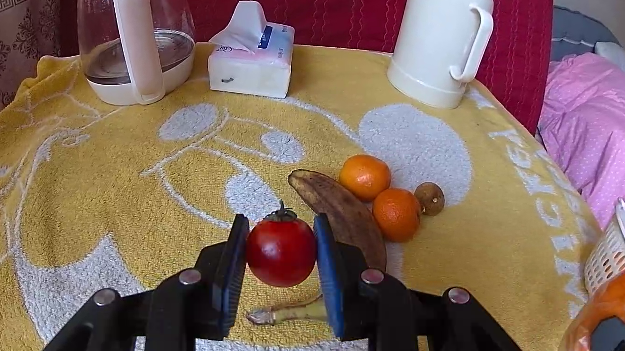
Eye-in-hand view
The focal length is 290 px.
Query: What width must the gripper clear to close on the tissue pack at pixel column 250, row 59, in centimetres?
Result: 9.1
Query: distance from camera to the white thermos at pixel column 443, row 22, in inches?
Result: 11.4
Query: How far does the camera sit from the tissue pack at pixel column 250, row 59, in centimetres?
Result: 30.2
